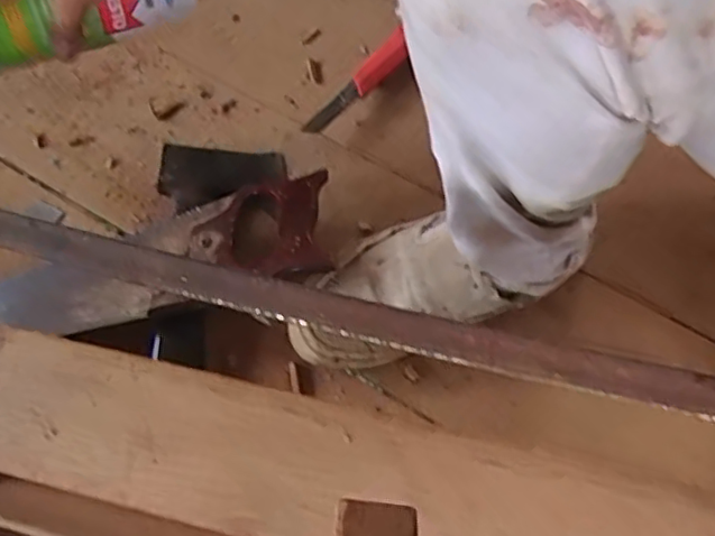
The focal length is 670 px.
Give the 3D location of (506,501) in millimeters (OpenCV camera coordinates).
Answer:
(67, 105, 303)

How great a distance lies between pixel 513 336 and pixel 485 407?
0.247 metres

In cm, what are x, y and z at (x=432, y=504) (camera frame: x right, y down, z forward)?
(3.4, 10.7, 30.6)

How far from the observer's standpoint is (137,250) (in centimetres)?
37.2

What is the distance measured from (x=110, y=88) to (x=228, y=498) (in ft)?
1.688

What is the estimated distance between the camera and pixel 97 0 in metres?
0.500

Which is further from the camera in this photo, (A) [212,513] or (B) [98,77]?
(B) [98,77]

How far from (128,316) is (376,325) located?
11.29 inches

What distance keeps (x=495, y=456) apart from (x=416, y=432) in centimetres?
3.7

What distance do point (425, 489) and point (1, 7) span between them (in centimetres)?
44.8

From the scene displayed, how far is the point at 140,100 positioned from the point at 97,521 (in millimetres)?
470

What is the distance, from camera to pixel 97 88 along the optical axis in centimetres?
69.1

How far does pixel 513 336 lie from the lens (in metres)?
0.333

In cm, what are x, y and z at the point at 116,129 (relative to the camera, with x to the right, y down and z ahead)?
(-24.2, -13.9, 67.0)

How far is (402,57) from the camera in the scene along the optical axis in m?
0.698

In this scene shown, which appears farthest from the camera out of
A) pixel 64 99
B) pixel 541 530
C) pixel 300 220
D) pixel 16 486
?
pixel 64 99

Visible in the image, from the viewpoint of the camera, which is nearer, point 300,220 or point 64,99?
point 300,220

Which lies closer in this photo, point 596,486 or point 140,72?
point 596,486

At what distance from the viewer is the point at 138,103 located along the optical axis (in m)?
0.676

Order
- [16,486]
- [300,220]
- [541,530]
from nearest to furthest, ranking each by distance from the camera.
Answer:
1. [541,530]
2. [16,486]
3. [300,220]

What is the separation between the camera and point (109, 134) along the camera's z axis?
66.7 centimetres

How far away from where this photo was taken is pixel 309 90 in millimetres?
701

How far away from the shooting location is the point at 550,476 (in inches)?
11.98
